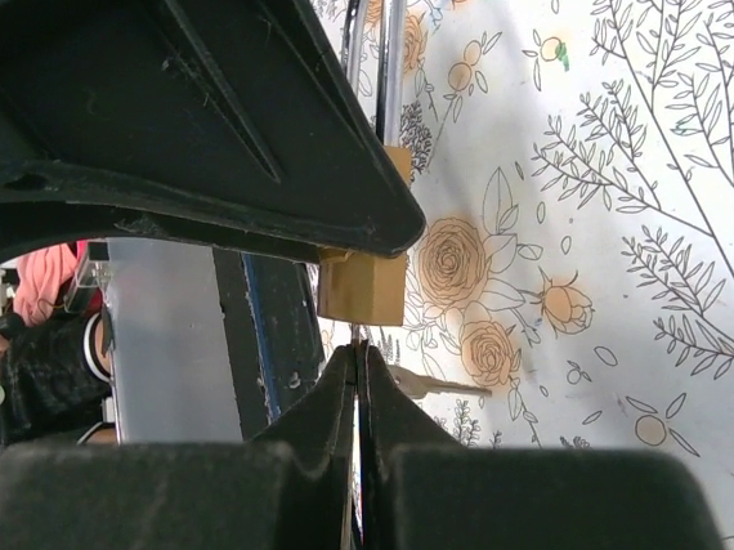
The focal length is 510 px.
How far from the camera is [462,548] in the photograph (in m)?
0.030

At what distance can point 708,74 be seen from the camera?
0.142m

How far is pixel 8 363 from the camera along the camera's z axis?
2.766 ft

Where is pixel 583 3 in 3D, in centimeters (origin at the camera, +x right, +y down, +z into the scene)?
(7.2, -9.0, 17.1)

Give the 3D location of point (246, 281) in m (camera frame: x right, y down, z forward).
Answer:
(-0.088, 0.005, 0.370)

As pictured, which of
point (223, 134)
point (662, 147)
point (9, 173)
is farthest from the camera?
point (662, 147)

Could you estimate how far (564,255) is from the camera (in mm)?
176

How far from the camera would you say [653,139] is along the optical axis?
15.3 centimetres

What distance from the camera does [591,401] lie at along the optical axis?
168mm

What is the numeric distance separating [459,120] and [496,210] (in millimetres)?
44

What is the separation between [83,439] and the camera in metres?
0.804

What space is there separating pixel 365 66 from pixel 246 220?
0.184 m

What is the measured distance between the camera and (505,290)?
19.5cm

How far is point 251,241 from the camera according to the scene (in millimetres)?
168

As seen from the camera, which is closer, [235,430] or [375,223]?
[375,223]

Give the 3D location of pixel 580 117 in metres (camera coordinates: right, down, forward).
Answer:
(0.072, -0.053, 0.172)

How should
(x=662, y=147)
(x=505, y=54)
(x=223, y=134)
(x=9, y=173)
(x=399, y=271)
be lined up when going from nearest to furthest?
1. (x=9, y=173)
2. (x=223, y=134)
3. (x=399, y=271)
4. (x=662, y=147)
5. (x=505, y=54)

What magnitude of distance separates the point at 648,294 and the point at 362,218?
97 millimetres

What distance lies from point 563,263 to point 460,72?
92mm

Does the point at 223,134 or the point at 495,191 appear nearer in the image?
the point at 223,134

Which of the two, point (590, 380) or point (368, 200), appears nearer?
point (368, 200)

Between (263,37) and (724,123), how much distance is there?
124mm

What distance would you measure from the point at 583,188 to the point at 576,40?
5.0cm
